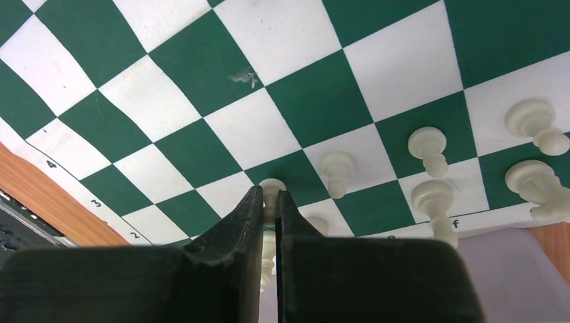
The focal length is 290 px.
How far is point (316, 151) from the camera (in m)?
0.146
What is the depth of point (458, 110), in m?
0.121
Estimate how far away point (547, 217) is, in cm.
11.8
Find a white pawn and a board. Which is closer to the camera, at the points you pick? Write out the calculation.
White pawn: pixel (529, 118), depth ≈ 11.4 cm
Board: pixel (177, 100), depth ≈ 13.9 cm
Compare the depths: 11.4 < 13.9
Closer to the camera: white pawn
